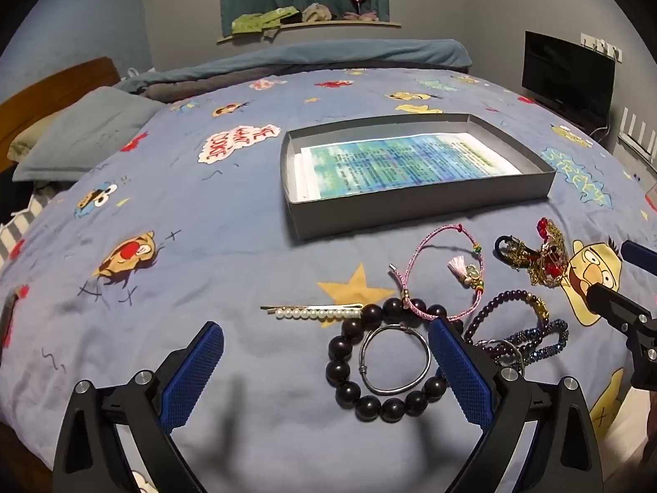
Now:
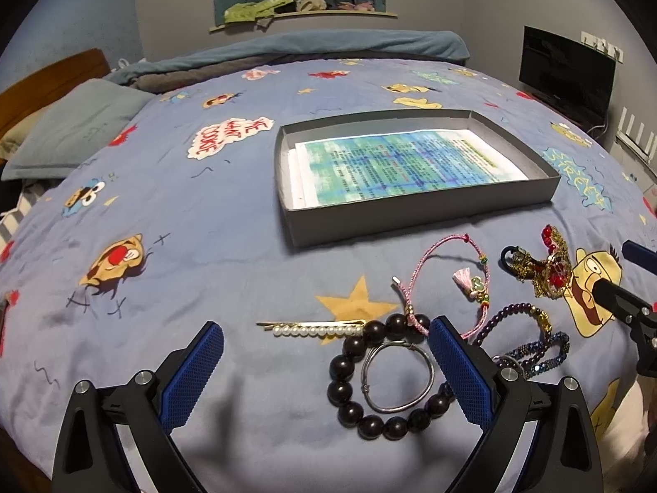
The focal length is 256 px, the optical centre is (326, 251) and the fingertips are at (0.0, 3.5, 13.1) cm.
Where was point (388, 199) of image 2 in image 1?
[384, 192]
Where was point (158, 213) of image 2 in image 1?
[169, 212]
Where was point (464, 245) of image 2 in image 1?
[458, 236]
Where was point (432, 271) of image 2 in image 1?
[428, 260]
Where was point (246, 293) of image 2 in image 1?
[251, 281]
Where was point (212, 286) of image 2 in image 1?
[220, 274]
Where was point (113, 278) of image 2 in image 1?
[125, 270]
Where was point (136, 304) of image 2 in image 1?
[146, 292]
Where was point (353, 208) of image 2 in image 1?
[352, 201]
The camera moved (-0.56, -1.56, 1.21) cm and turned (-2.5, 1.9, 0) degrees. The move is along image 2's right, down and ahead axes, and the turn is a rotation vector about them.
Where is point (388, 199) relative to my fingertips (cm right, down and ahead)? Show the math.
In image 1: (384, 192)
Lens distortion: small
Corrected for the turn = (384, 192) rotated by (2.5, -1.9, 0) degrees = (376, 181)
Parallax in y = 181 - 199 = -18 px
Pixels from centre = 181 - 251 = -70 px
Depth = (focal length · move down - pixels from centre · move ahead) / parallax = (256 · (-1.56) - (-70) · 1.21) / (-18) = (-399.36 - (-84.7)) / (-18) = -314.66 / (-18) = 17.5 cm
Right of the camera ≈ 4.4 cm
Down from the camera ≈ -3.6 cm
Offset = (right, down, depth) - fingertips = (4.4, -3.6, 17.5) - (0.0, 3.5, 13.1) = (4.4, -7.1, 4.4) cm
Would closing now pinch that exact spot? no
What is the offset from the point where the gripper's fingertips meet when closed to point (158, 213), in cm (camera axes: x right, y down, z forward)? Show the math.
In image 1: (169, 212)
Lens distortion: significant, but it mostly cancels in the depth
Corrected for the turn = (169, 212) rotated by (2.5, -1.9, 0) degrees = (156, 200)
Parallax in y = 200 - 213 = -13 px
Pixels from centre = 200 - 251 = -51 px
Depth = (focal length · move down - pixels from centre · move ahead) / parallax = (256 · (-1.56) - (-51) · 1.21) / (-13) = (-399.36 - (-61.71)) / (-13) = -337.65 / (-13) = 26.0 cm
Right of the camera ≈ -20.4 cm
Down from the camera ≈ -4.6 cm
Offset = (right, down, depth) - fingertips = (-20.4, -4.6, 26.0) - (0.0, 3.5, 13.1) = (-20.4, -8.1, 12.9) cm
Would closing now pinch that exact spot? no
